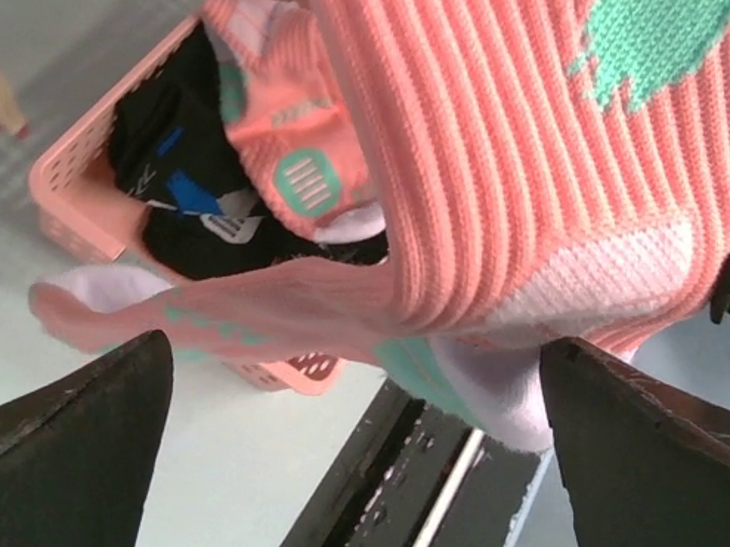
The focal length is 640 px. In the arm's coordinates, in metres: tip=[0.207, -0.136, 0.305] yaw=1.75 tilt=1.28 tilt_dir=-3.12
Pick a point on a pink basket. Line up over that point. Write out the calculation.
Pink basket: pixel (98, 237)
Going straight down, the gripper lands at: (354, 344)
Offset right in the image ≈ -0.047 m
Offset up in the image ≈ 0.102 m
Image right, in the arm's axes = (cos(yaw), sin(yaw)) = (cos(1.75), sin(1.75)) = (-0.178, 0.984)
Image up, in the arm's axes = (-sin(yaw), cos(yaw)) = (-0.984, -0.178)
Move = offset right × image right + offset up × image up = -0.047 × (-0.178, 0.984) + 0.102 × (-0.984, -0.178) = (-0.092, -0.064) m
Target = tip + move = (0.207, -0.136) + (-0.092, -0.064) = (0.115, -0.200) m
Distance to move = √((-0.092)² + (-0.064)²) = 0.112 m
Already lined up (within 0.02 m)? 0.112 ≥ 0.02, so no
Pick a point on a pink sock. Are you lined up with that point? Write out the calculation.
Pink sock: pixel (290, 129)
Going straight down, the gripper lands at: (354, 344)
Offset right in the image ≈ 0.076 m (measured in the arm's xy plane; from this camera angle, the point appears left of the landing spot)
Offset up in the image ≈ 0.226 m
Image right, in the arm's axes = (cos(yaw), sin(yaw)) = (cos(1.75), sin(1.75)) = (-0.178, 0.984)
Image up, in the arm's axes = (-sin(yaw), cos(yaw)) = (-0.984, -0.178)
Move = offset right × image right + offset up × image up = 0.076 × (-0.178, 0.984) + 0.226 × (-0.984, -0.178) = (-0.236, 0.035) m
Target = tip + move = (0.207, -0.136) + (-0.236, 0.035) = (-0.029, -0.101) m
Distance to move = √((-0.236)² + 0.035²) = 0.239 m
Lined up (within 0.02 m)? 0.239 ≥ 0.02, so no
